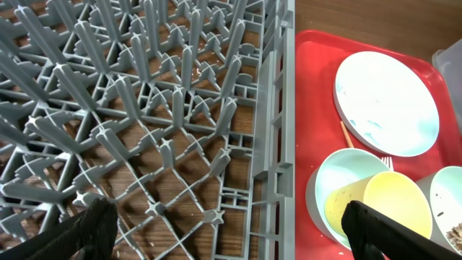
Question: In the frame, which way do you look from the yellow cup at [387, 191] to find the white plate at [385, 105]: down or up?
Answer: Up.

Question: Is the chopstick at [342, 125] within 190 millimeters of the gripper's fingertips in a straight line? (Y/N)
Answer: N.

Question: If the goal is clearance from the yellow cup at [387, 191], is the correct sideways move for the gripper right or left?
Answer: Left.

